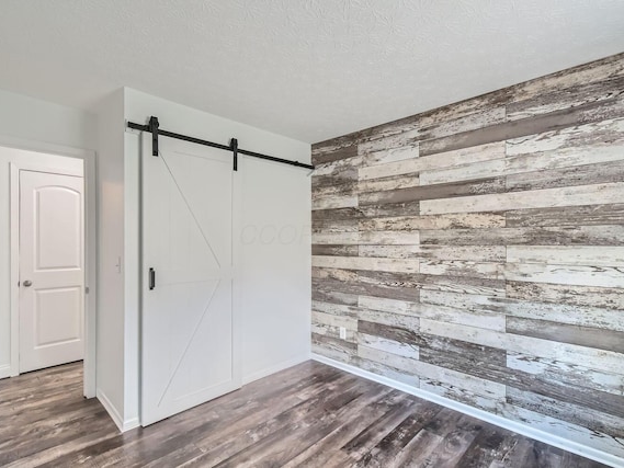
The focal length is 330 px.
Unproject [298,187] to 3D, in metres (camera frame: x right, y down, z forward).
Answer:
(-0.15, -0.52, 3.75)

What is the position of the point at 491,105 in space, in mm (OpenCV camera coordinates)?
(1376, -982, 2579)

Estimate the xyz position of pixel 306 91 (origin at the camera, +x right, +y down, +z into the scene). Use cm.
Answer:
(-4, -108, 253)

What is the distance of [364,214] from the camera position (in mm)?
3376

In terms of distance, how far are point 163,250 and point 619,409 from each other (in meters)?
3.23

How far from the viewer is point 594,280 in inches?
84.7

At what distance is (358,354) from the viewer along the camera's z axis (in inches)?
135

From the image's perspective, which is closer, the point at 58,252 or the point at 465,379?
the point at 465,379

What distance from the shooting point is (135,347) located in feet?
8.12

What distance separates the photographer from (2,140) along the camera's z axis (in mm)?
2442

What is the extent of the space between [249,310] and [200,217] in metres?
1.06

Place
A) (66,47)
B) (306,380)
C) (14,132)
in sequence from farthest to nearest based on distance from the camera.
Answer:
(306,380), (14,132), (66,47)

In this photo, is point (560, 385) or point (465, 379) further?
point (465, 379)

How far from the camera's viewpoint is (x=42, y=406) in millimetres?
2708

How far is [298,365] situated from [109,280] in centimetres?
209

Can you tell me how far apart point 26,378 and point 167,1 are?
12.0 ft

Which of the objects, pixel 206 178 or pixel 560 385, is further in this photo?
pixel 206 178

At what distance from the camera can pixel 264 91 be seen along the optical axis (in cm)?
252

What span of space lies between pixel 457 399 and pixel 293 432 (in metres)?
1.37

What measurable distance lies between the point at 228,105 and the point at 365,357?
2.69 metres

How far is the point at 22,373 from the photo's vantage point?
11.0ft

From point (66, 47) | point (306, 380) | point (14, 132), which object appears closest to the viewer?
point (66, 47)

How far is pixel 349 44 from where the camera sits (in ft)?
6.37
